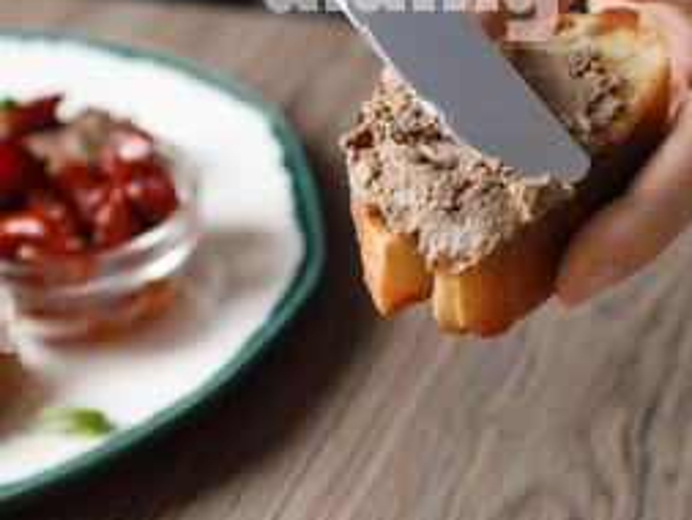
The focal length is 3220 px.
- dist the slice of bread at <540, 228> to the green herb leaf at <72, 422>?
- 19 centimetres
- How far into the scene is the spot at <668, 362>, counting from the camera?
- 92 centimetres
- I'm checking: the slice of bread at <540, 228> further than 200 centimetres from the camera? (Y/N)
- N
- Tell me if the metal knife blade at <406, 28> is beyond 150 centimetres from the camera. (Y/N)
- N
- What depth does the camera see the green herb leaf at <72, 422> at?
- 88 centimetres
